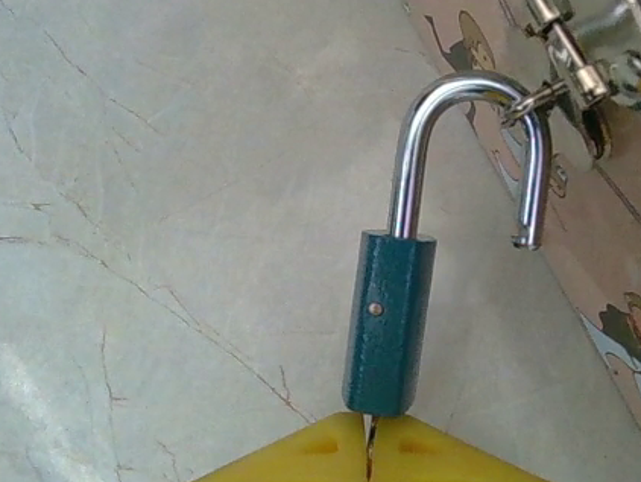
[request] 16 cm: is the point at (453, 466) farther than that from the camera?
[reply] no
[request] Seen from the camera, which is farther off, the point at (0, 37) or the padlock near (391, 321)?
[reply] It's the point at (0, 37).
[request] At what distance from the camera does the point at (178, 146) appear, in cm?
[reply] I'd say 14.5 cm.
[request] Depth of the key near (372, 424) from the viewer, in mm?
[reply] Depth: 87 mm.
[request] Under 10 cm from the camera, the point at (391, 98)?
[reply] no
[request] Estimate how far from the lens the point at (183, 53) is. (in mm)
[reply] Looks like 149 mm.
